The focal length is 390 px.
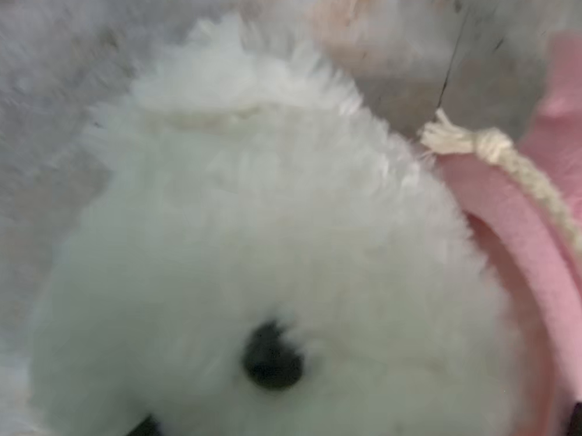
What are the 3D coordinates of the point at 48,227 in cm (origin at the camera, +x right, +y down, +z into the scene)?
(-8.5, 0.3, 16.7)

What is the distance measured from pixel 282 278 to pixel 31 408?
0.140 metres

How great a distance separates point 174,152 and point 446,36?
13.6 centimetres

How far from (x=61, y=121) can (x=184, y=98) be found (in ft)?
0.310

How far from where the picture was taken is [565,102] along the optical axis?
0.091 metres

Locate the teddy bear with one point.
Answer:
(252, 259)

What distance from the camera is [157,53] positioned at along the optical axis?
6.39 inches

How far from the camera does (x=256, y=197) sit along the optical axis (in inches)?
3.20

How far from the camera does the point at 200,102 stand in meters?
0.089

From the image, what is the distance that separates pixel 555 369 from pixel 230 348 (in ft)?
0.241

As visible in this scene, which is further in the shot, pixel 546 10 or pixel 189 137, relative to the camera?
pixel 546 10

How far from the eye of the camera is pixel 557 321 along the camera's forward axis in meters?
0.082

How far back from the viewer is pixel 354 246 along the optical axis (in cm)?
8.0

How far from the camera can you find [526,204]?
3.41 inches

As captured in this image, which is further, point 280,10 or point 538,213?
point 280,10

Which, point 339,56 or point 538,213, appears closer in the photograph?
point 538,213

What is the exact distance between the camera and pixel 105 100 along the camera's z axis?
0.163 meters

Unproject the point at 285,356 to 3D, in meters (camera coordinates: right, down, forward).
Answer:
(0.000, 0.025, 0.081)
